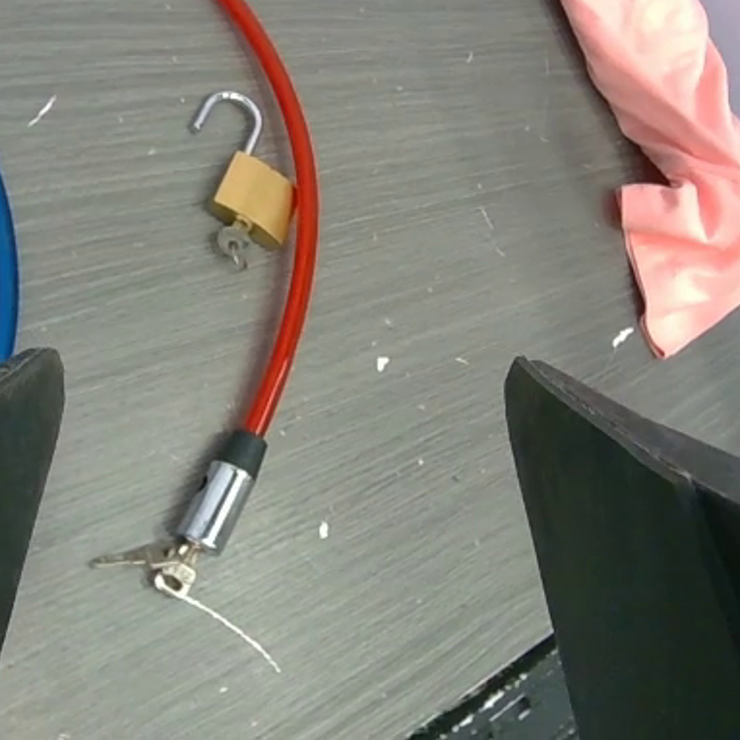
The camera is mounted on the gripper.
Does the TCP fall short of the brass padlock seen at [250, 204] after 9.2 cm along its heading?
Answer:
yes
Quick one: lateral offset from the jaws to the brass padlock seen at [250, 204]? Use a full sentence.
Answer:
The left/right gap between the gripper fingers and the brass padlock seen at [250, 204] measures 2.2 cm left.
